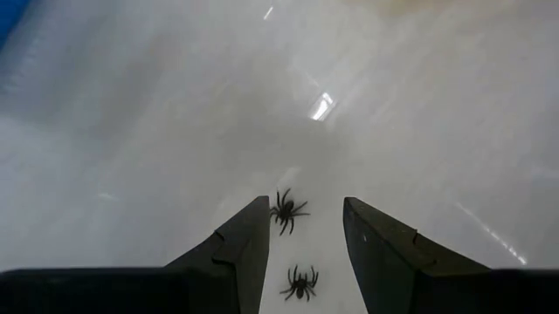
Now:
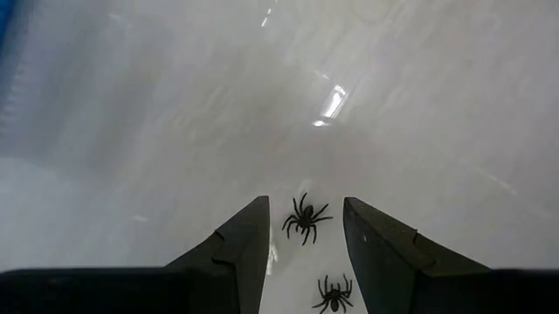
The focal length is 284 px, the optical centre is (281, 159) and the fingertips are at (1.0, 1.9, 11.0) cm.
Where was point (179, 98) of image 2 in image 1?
[183, 87]
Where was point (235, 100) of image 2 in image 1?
[234, 95]
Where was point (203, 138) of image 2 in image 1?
[201, 126]
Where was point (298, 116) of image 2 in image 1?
[289, 115]
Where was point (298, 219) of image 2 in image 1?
[278, 211]
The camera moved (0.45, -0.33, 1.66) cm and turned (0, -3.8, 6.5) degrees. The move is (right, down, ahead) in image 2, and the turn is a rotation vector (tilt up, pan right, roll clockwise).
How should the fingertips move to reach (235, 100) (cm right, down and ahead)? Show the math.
Same point in image 1: (234, 95)
Lens distortion: small
With the camera's turn undone = (234, 95) rotated by (0, 3.8, -6.5) degrees = (246, 100)
Shift in x = 246 - 235 = 11 px
Pixels from centre = 246 - 281 = -35 px
Depth = (focal length · move right - pixels from centre · move ahead) / shift = (284 · 0.45 - (-35) · 1.66) / 11 = (127.8 - (-58.1)) / 11 = 185.9 / 11 = 16.9 cm
Right of the camera = (x - centre x) · depth / focal length = (235 - 281) · 16.9 / 284 = -2.7 cm
Down from the camera = (y - centre y) · depth / focal length = (100 - 159) · 16.9 / 284 = -3.5 cm
From the fingertips = (right, down, depth) - fingertips = (-2.7, -3.5, 16.9) - (1.0, 1.9, 11.0) = (-3.7, -5.4, 5.9) cm
Between the fingers? no
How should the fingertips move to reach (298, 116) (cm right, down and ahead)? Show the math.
Same point in image 1: (289, 115)
Lens distortion: small
With the camera's turn undone = (289, 115) rotated by (0, 3.8, -6.5) degrees = (303, 113)
Shift in x = 303 - 298 = 5 px, too small to triangulate
Depth by eye ≈ 18.1 cm
Right of the camera = (x - centre x) · depth / focal length = (298 - 281) · 18.1 / 284 = 1.1 cm
Down from the camera = (y - centre y) · depth / focal length = (116 - 159) · 18.1 / 284 = -2.7 cm
From the fingertips = (right, down, depth) - fingertips = (1.1, -2.7, 18.1) - (1.0, 1.9, 11.0) = (0.1, -4.6, 7.1) cm
Between the fingers? no
